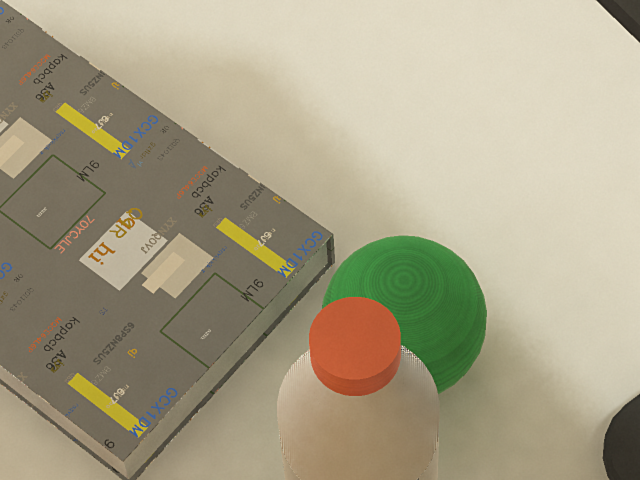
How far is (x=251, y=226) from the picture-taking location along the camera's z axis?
90.9 centimetres

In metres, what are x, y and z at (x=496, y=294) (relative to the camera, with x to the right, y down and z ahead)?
(0.074, 0.023, 0.919)

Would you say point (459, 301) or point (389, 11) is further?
point (389, 11)

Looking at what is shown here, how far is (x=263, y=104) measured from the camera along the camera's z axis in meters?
0.968

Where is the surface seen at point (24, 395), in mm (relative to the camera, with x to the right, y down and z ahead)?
(-122, 64, 900)

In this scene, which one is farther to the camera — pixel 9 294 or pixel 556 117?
pixel 556 117

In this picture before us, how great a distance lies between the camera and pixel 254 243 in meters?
0.905

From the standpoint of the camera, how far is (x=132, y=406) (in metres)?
0.871

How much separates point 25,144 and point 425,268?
0.630 ft

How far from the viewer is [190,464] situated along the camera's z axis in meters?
0.887

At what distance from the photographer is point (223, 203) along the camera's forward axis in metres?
0.914

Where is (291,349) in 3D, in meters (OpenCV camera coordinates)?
(-0.012, 0.046, 0.910)

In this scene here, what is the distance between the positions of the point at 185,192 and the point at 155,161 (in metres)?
0.020

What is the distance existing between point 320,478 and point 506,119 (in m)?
0.263

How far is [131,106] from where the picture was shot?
939 millimetres

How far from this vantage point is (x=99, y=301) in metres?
0.894

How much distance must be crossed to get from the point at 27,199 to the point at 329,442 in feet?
0.780

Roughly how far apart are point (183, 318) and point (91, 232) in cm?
5.7

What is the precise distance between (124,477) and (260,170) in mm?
153

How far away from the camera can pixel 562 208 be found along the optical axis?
938 millimetres
